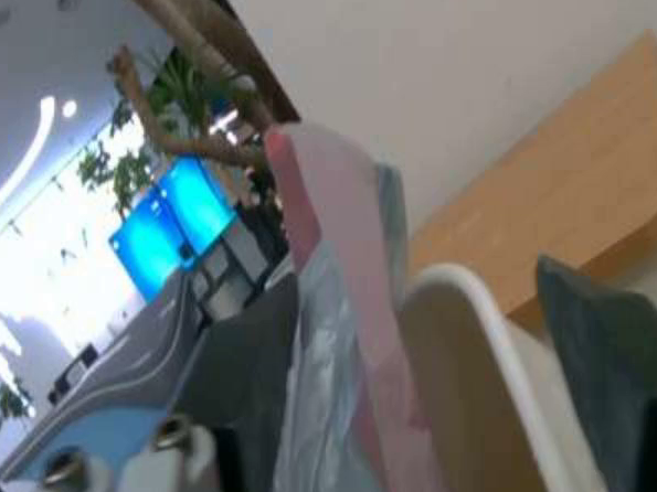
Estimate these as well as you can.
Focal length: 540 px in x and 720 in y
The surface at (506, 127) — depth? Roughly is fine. about 686 millimetres
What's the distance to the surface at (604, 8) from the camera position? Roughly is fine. about 592 millimetres
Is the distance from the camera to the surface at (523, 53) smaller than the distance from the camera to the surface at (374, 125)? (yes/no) yes
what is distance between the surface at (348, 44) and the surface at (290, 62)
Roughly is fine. about 95 millimetres
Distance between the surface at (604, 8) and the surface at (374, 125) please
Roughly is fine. about 316 millimetres
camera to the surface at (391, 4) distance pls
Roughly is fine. about 695 millimetres
